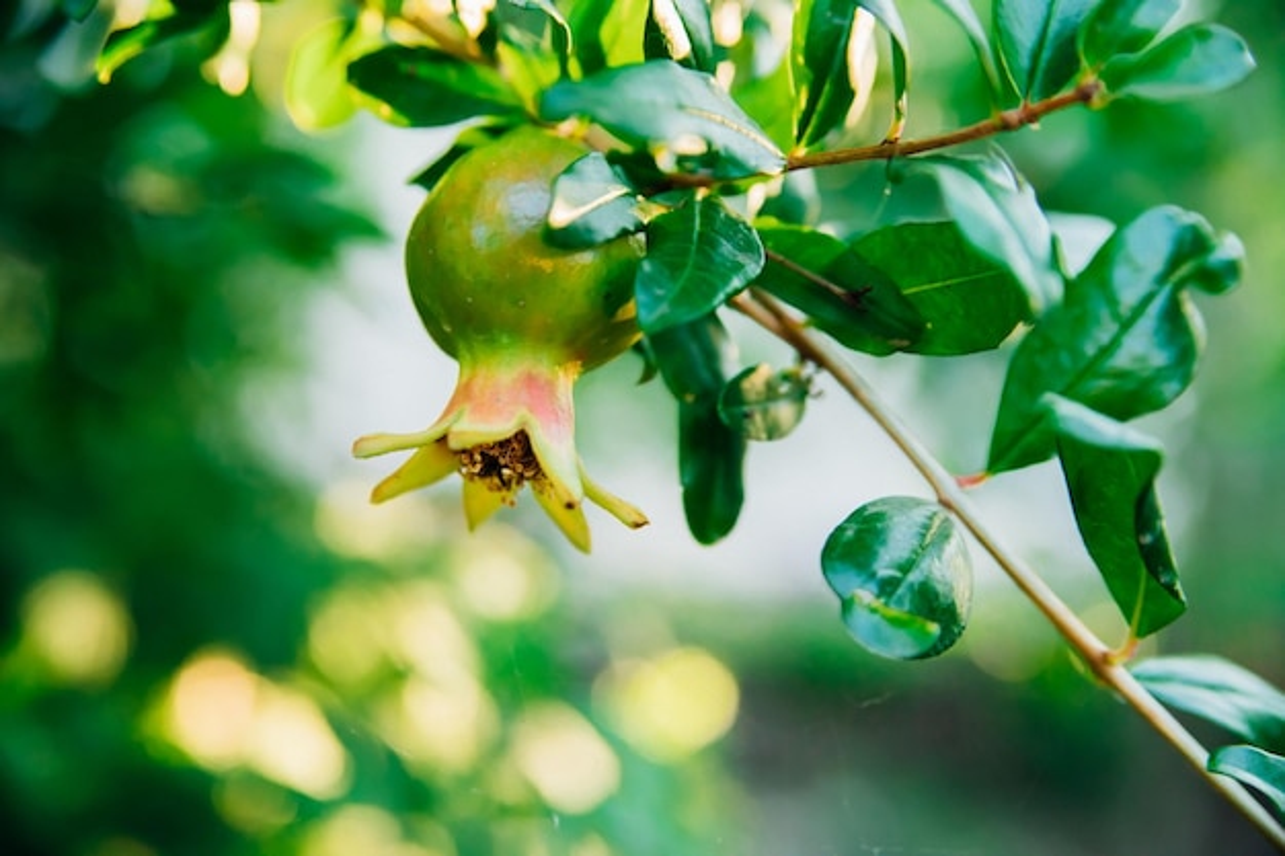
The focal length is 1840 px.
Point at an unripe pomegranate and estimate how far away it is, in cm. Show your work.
Position in the image: (510, 333)
Edge pixels: (510, 132), (510, 501)
Apparent span = 501 - 132 = 369 px
Physical span ≈ 6.4 cm
Depth = focal length × physical span / apparent span = 1840 × 6.4 / 369 = 31.9 cm
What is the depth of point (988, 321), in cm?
31.3
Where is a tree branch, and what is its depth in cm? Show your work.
Position in the image: (951, 138)
Edge pixels: (787, 167), (1095, 97)
Apparent span = √((1095 - 787)² + (167 - 97)²) = 316 px
Physical span ≈ 5.0 cm
Depth = focal length × physical span / apparent span = 1840 × 5.0 / 316 = 29.1 cm
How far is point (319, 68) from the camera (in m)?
0.400
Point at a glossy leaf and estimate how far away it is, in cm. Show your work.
Position in the image: (1117, 331)
Edge pixels: (988, 469), (1212, 230)
Apparent span = √((1212 - 988)² + (469 - 230)²) = 328 px
Physical span ≈ 5.5 cm
Depth = focal length × physical span / apparent span = 1840 × 5.5 / 328 = 30.9 cm
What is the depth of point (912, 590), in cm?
29.6
